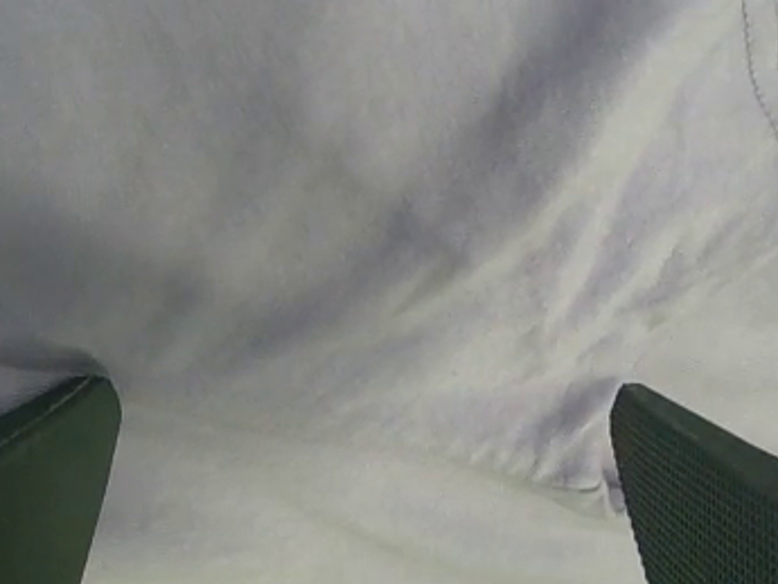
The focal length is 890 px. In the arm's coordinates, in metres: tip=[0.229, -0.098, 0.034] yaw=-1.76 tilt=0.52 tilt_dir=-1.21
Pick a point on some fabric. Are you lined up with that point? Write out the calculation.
Fabric: at (377, 102)
Going straight down, the gripper lands at: (308, 332)
Error right in the image ~ 0.014 m
Error up in the image ~ 0.042 m
Image right, in the arm's axes = (cos(yaw), sin(yaw)) = (cos(-1.76), sin(-1.76)) = (-0.188, -0.982)
Image up, in the arm's axes = (-sin(yaw), cos(yaw)) = (0.982, -0.188)
Move = error right * image right + error up * image up = 0.014 * (-0.188, -0.982) + 0.042 * (0.982, -0.188) = (0.039, -0.022) m
Goal = tip + move = (0.229, -0.098) + (0.039, -0.022) = (0.268, -0.120) m
Length of the move = sqrt(0.039**2 + (-0.022)**2) = 0.045 m
Lined up (within 0.02 m)? 0.045 >= 0.02, so no
